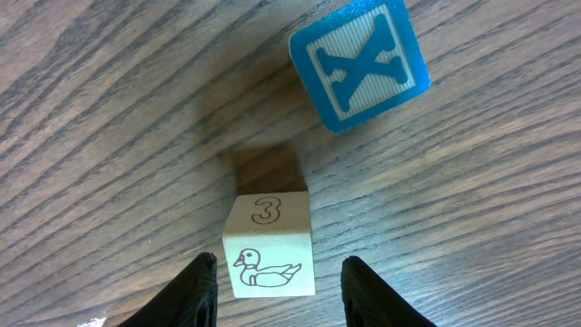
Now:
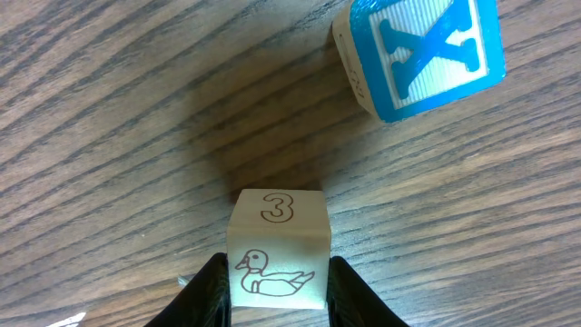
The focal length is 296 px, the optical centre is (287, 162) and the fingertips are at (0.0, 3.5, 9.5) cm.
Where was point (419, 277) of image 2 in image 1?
[400, 261]
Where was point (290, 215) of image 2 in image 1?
[277, 216]
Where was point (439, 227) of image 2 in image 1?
[412, 215]
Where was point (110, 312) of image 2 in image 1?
[129, 310]
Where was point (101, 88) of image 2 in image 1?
[100, 118]
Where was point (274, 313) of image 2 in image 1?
[273, 302]
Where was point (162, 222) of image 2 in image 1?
[165, 228]
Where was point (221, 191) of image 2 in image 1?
[212, 197]
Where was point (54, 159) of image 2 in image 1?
[68, 181]
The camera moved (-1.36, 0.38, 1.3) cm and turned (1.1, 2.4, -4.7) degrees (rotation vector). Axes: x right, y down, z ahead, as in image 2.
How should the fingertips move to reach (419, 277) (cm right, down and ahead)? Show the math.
Same point in image 1: (400, 261)
Lens distortion: small
With the camera's turn undone = (400, 261) rotated by (-1.1, -2.4, 4.7) degrees = (378, 274)
Disparity in x = 378 - 419 = -41 px
Pixels from centre = 378 - 287 = 91 px
Depth = (focal length * move right - pixels from centre * move ahead) / disparity = (296 * (-1.36) - 91 * 1.3) / (-41) = (-402.56 - 118.3) / (-41) = -520.86 / (-41) = 12.7 cm
Right of the camera = (x - centre x) * depth / focal length = (419 - 287) * 12.7 / 296 = 5.7 cm
Down from the camera = (y - centre y) * depth / focal length = (277 - 162) * 12.7 / 296 = 4.9 cm
From the fingertips = (right, down, depth) - fingertips = (5.7, 4.9, 12.7) - (0.0, 3.5, 9.5) = (5.7, 1.4, 3.2) cm
Would the fingertips close on that exact spot? no
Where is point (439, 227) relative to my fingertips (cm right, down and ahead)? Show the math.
Same point in image 1: (412, 215)
Lens distortion: small
With the camera's turn undone = (412, 215) rotated by (-1.1, -2.4, 4.7) degrees = (393, 229)
Disparity in x = 393 - 439 = -46 px
Pixels from centre = 393 - 287 = 106 px
Depth = (focal length * move right - pixels from centre * move ahead) / disparity = (296 * (-1.36) - 106 * 1.3) / (-46) = (-402.56 - 137.8) / (-46) = -540.36 / (-46) = 11.7 cm
Right of the camera = (x - centre x) * depth / focal length = (439 - 287) * 11.7 / 296 = 6.0 cm
Down from the camera = (y - centre y) * depth / focal length = (227 - 162) * 11.7 / 296 = 2.6 cm
From the fingertips = (right, down, depth) - fingertips = (6.0, 2.6, 11.7) - (0.0, 3.5, 9.5) = (6.0, -0.9, 2.2) cm
Would the fingertips close on that exact spot? no
